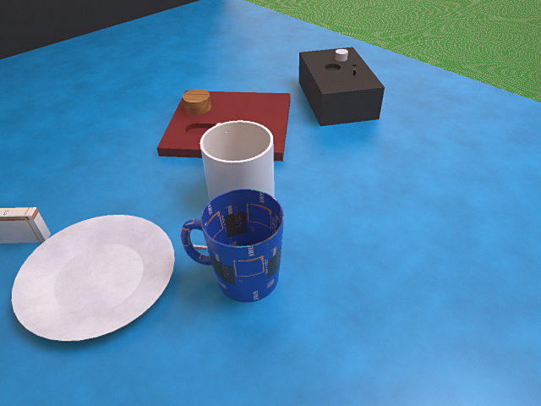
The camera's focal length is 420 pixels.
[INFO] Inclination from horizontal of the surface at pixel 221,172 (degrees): 90
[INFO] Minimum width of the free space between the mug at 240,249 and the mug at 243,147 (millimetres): 52
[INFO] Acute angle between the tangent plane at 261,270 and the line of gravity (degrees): 4
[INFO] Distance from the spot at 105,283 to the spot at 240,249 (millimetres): 179
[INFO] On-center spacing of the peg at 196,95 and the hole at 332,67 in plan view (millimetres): 231
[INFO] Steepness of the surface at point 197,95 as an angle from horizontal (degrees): 0
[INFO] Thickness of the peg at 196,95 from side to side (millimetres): 44
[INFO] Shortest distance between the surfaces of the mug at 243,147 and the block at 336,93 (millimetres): 158
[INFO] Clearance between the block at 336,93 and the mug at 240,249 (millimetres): 277
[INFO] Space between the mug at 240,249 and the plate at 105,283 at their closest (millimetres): 23
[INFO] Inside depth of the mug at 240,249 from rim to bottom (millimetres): 85
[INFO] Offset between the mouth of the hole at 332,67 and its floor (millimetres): 8
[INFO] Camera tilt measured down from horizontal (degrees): 43
